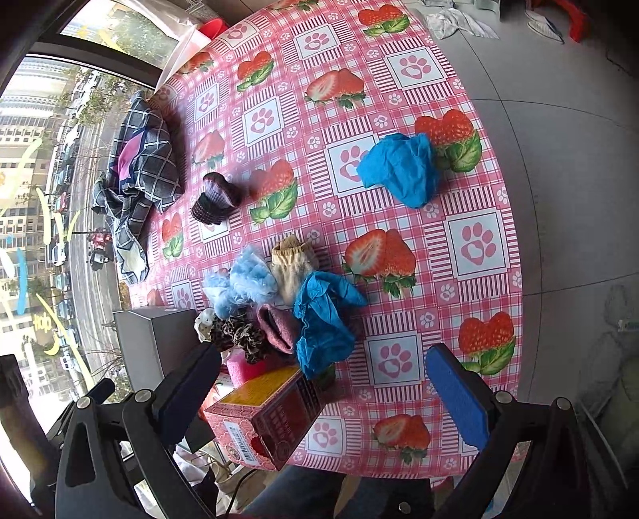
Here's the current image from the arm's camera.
Q1. Which of these is closer to the viewer: the surface at (260,315) or the surface at (447,392)?
A1. the surface at (447,392)

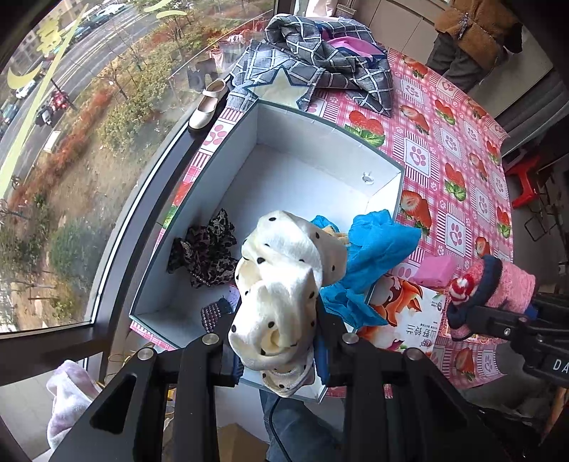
Q2. Which of these is closer to the viewer: the surface at (277,159) or the surface at (165,192)?
A2. the surface at (277,159)

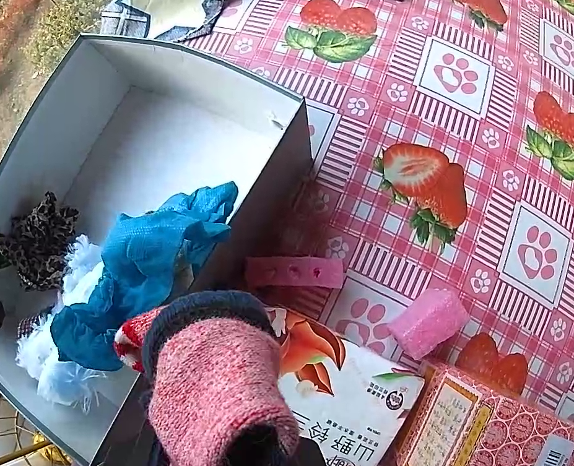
Q3. Which of these is closer to the viewer: the surface at (195,185) or the surface at (530,414)?
A3. the surface at (530,414)

